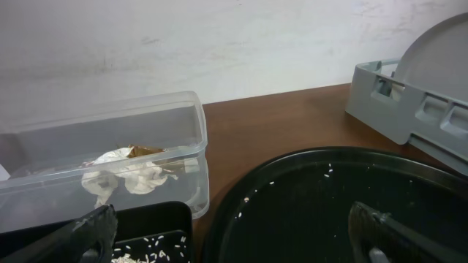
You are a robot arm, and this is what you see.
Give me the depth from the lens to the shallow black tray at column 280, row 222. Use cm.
28.9 cm.

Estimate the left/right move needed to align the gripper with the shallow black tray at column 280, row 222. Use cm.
Should be 5.6 cm to the right.

